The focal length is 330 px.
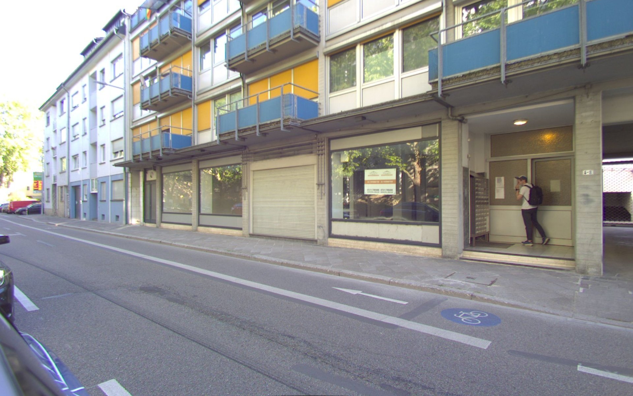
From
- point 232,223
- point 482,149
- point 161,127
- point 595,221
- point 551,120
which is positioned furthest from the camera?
point 161,127

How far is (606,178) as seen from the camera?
604cm

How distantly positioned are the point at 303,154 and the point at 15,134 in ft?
299

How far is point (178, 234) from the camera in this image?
15.5 m

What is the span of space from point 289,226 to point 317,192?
1761mm

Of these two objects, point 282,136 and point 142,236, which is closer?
point 282,136

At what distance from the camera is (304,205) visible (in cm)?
1113

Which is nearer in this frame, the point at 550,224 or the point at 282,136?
the point at 550,224

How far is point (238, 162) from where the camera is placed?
13.7 meters

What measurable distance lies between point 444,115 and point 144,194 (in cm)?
1794

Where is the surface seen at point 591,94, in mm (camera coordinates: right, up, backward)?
(5300, 1884, -6230)

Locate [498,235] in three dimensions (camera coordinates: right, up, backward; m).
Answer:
(5.34, -1.08, -9.42)

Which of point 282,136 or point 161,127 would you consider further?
point 161,127

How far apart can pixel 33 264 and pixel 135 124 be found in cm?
1434

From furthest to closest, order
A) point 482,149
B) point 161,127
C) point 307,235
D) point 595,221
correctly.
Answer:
point 161,127 > point 307,235 > point 482,149 > point 595,221

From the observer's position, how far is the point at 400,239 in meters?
8.82

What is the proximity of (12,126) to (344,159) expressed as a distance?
9744 centimetres

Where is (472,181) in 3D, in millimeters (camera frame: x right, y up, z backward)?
(4069, 385, -8310)

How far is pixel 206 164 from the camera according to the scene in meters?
15.3

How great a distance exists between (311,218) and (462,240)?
476 centimetres

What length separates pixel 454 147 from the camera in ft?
25.6

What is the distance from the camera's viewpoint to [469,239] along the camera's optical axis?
810 centimetres

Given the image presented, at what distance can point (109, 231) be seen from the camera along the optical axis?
18163mm
